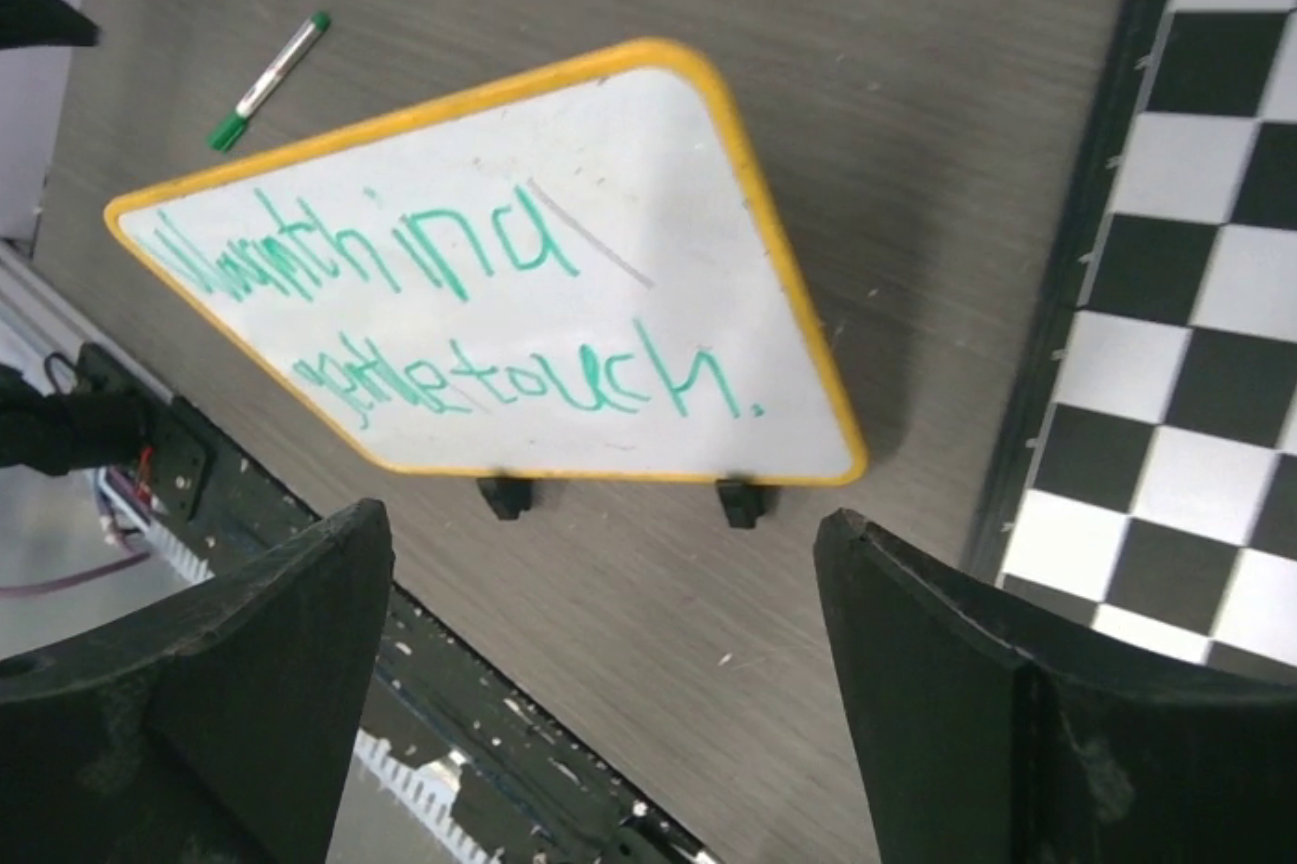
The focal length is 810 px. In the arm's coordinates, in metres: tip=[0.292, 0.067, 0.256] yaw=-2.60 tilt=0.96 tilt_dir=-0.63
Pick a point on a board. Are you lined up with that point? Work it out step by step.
Board: pixel (493, 268)
Going straight down, the gripper lands at: (856, 464)
Gap right in the image ~ -0.112 m
Gap up in the image ~ 0.076 m
Image right, in the arm's axes = (cos(yaw), sin(yaw)) = (cos(-2.60), sin(-2.60)) = (-0.857, -0.516)
Image up, in the arm's axes = (-sin(yaw), cos(yaw)) = (0.516, -0.857)
Move = gap right * image right + gap up * image up = -0.112 * (-0.857, -0.516) + 0.076 * (0.516, -0.857) = (0.135, -0.007) m
Target = tip + move = (0.292, 0.067) + (0.135, -0.007) = (0.427, 0.060) m
Length of the move = sqrt(0.135**2 + (-0.007)**2) = 0.135 m
Lined up (within 0.02 m)? 0.135 >= 0.02, so no
